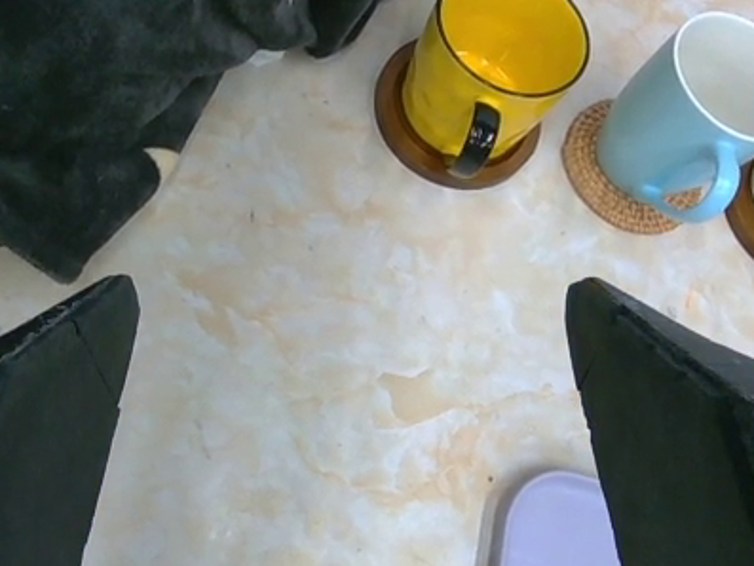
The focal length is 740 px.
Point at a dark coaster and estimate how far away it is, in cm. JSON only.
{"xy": [424, 162], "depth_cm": 45.0}
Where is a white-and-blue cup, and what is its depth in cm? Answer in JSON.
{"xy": [732, 67], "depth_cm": 43.3}
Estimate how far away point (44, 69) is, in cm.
25.4
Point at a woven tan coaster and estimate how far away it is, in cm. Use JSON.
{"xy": [601, 196], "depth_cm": 47.3}
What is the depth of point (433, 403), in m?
0.402
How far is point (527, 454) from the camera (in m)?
0.402
